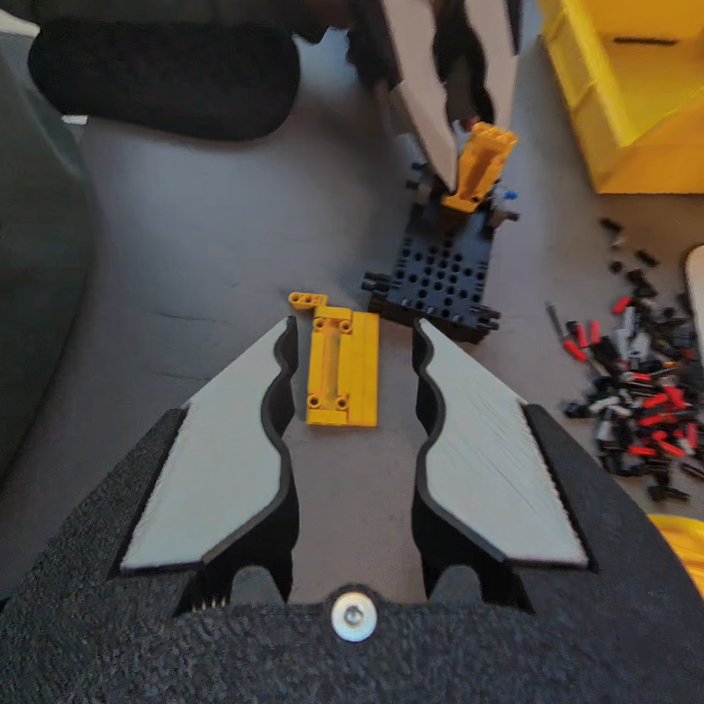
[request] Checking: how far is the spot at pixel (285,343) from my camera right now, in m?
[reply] The spot at pixel (285,343) sits about 0.122 m away.
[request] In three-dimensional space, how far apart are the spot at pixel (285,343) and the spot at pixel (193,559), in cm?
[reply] Around 7.0 cm.
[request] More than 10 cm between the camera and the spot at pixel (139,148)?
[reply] Yes
